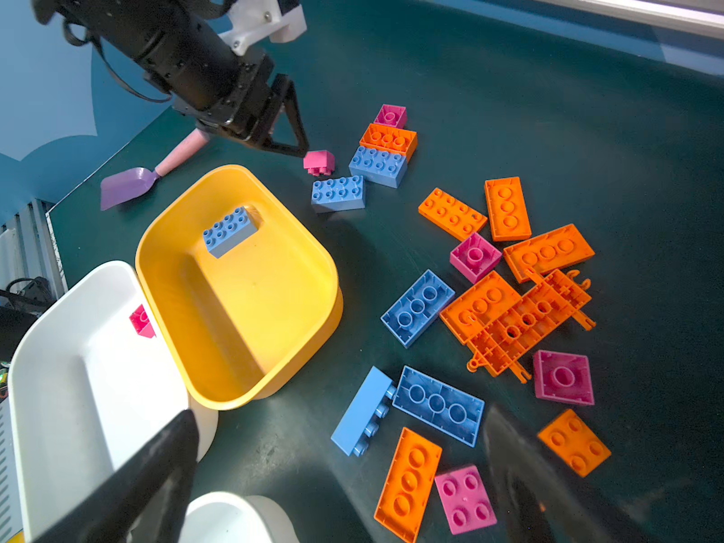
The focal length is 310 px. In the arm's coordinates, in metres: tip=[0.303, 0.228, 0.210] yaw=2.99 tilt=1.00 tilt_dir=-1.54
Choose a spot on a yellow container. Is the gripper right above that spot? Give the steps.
Yellow container: at (246, 310)
Spot straight below the gripper: (392, 428)
Gap right in the picture ~ -0.155 m
Gap up in the picture ~ 0.112 m
Picture right, in the arm's axes = (cos(yaw), sin(yaw)) = (cos(2.99), sin(2.99)) = (-0.989, 0.151)
Picture up, in the arm's axes = (-sin(yaw), cos(yaw)) = (-0.151, -0.989)
Move = gap right * picture right + gap up * picture up = -0.155 * (-0.989, 0.151) + 0.112 * (-0.151, -0.989) = (0.136, -0.134) m
New position = tip + move = (0.303, 0.228) + (0.136, -0.134) = (0.439, 0.094) m
Length of the move = sqrt(0.136**2 + (-0.134)**2) = 0.191 m
Lined up (within 0.02 m)? 0.191 >= 0.02, so no
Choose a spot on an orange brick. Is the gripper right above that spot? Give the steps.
Orange brick: at (403, 500)
Spot straight below the gripper: (392, 428)
Gap right in the picture ~ 0.005 m
Gap up in the picture ~ -0.046 m
Picture right, in the arm's axes = (cos(yaw), sin(yaw)) = (cos(2.99), sin(2.99)) = (-0.989, 0.151)
Picture up, in the arm's axes = (-sin(yaw), cos(yaw)) = (-0.151, -0.989)
Move = gap right * picture right + gap up * picture up = 0.005 * (-0.989, 0.151) + (-0.046) * (-0.151, -0.989) = (0.002, 0.046) m
New position = tip + move = (0.303, 0.228) + (0.002, 0.046) = (0.305, 0.274) m
Length of the move = sqrt(0.002**2 + 0.046**2) = 0.046 m
Lined up (within 0.02 m)? 0.046 >= 0.02, so no
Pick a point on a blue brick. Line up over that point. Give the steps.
Blue brick: at (415, 310)
Spot straight below the gripper: (392, 428)
Gap right in the picture ~ 0.033 m
Gap up in the picture ~ 0.091 m
Picture right, in the arm's axes = (cos(yaw), sin(yaw)) = (cos(2.99), sin(2.99)) = (-0.989, 0.151)
Picture up, in the arm's axes = (-sin(yaw), cos(yaw)) = (-0.151, -0.989)
Move = gap right * picture right + gap up * picture up = 0.033 * (-0.989, 0.151) + 0.091 * (-0.151, -0.989) = (-0.046, -0.085) m
New position = tip + move = (0.303, 0.228) + (-0.046, -0.085) = (0.257, 0.143) m
Length of the move = sqrt((-0.046)**2 + (-0.085)**2) = 0.097 m
Lined up before moving (within 0.02 m)? 0.097 >= 0.02, so no
